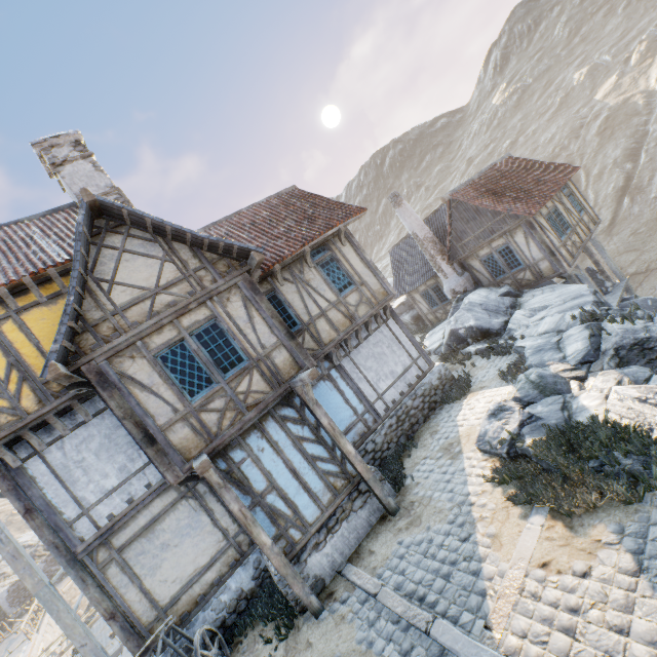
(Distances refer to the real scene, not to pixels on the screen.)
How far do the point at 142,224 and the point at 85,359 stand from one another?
128 inches

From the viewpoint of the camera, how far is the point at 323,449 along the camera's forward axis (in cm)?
823

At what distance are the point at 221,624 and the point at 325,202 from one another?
13.0 m

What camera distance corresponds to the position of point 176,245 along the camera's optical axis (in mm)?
8016

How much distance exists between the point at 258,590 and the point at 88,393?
6.57 m

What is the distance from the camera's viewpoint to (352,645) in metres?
5.69

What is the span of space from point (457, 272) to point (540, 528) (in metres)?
14.4

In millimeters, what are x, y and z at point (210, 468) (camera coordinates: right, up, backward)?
(-2246, -2678, -6277)

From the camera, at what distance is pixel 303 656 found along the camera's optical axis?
616cm

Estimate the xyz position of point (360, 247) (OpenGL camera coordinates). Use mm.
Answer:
(1151, 2869, -11695)

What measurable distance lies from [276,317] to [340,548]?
226 inches

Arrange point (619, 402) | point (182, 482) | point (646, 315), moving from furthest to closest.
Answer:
point (646, 315) → point (182, 482) → point (619, 402)

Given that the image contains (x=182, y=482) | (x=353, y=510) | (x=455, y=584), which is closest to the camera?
(x=455, y=584)

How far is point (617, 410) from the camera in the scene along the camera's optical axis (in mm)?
5832

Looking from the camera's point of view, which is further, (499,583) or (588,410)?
(588,410)

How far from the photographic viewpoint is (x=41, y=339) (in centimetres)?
790

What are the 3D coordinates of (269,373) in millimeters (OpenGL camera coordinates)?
(-1443, -1092, -8031)

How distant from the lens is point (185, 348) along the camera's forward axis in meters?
7.46

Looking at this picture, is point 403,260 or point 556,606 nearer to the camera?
point 556,606

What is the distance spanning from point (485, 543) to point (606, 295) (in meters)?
17.2

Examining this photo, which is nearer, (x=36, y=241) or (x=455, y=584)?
(x=455, y=584)

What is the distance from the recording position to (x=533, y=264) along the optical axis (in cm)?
1528

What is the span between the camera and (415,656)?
15.9 feet
